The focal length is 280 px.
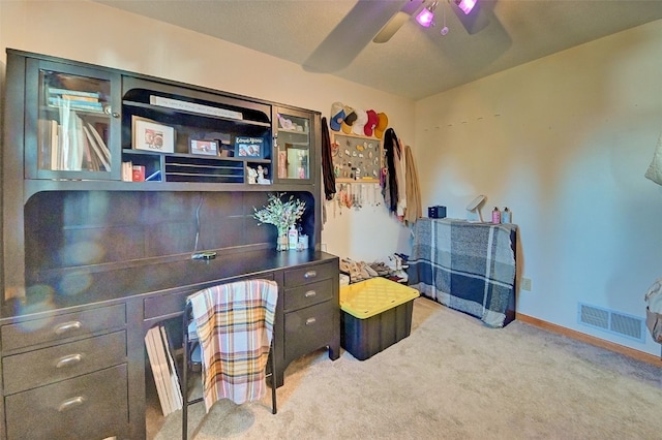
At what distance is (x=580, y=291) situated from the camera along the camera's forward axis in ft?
7.88

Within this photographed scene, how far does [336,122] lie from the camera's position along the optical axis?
2.84 metres

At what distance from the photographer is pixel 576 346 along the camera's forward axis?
7.49ft

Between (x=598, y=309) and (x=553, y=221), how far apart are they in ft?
2.56

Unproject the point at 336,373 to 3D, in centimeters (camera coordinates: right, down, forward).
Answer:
(4, 107, 196)

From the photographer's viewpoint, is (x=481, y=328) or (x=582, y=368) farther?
(x=481, y=328)

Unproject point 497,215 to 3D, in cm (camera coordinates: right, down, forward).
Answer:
(170, -5, 288)

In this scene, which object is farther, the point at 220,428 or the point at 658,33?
the point at 658,33

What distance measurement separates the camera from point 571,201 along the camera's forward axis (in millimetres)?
2436

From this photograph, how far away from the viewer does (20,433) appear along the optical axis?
44.8 inches

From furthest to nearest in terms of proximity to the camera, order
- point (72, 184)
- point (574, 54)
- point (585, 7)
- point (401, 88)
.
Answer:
point (401, 88)
point (574, 54)
point (585, 7)
point (72, 184)

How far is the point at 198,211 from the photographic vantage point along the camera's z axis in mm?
2053

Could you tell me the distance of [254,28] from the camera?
2049 mm

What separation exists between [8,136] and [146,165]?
23.4 inches

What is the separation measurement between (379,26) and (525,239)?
7.64 feet

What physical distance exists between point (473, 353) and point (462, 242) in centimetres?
113

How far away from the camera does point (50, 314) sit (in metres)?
1.16

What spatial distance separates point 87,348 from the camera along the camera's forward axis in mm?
1239

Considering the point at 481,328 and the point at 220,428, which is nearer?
the point at 220,428

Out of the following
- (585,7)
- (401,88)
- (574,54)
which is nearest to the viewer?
(585,7)

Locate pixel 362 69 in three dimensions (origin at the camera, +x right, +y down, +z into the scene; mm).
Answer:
(306, -1459, 2717)

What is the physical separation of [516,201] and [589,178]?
57 centimetres

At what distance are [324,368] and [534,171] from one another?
8.42 ft
